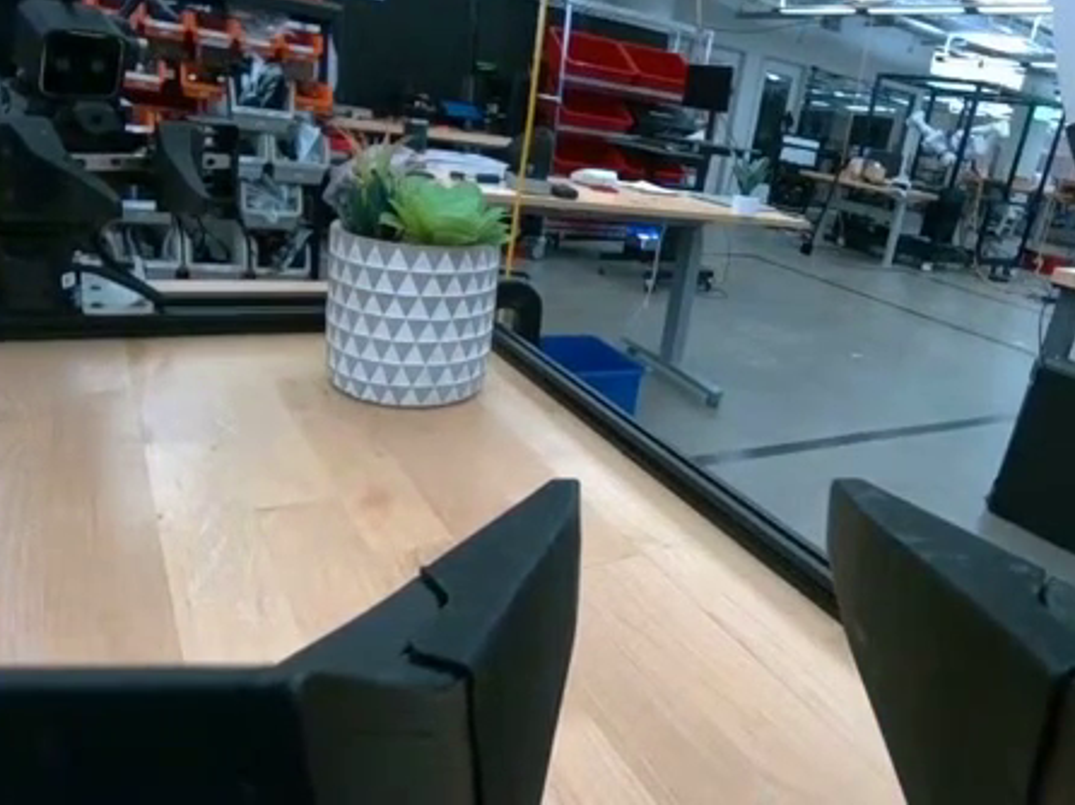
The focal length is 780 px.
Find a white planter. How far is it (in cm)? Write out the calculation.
Position in the image: (410, 290)
Edge pixels: (326, 311), (491, 329)
Size in pixels = sqrt((491 - 326)**2 + (329 - 311)**2) = 166 px
Real size ~ 12.4 cm
Depth = focal length * real size / size in pixels = 780 * 12.4 / 166 = 58.3 cm
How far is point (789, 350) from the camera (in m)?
3.964
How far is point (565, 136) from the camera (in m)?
4.239
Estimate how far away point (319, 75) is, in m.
2.122
